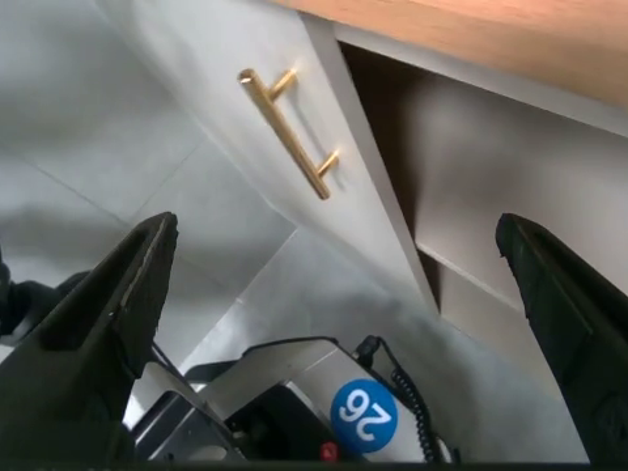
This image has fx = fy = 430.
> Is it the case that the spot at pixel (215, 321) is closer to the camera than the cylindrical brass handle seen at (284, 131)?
no
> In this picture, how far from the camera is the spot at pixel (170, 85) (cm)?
64.0 centimetres
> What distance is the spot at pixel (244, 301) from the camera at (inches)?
43.2 inches
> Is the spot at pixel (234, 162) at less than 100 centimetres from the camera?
yes
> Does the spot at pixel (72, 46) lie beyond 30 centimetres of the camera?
yes
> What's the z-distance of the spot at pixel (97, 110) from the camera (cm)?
62.2 centimetres
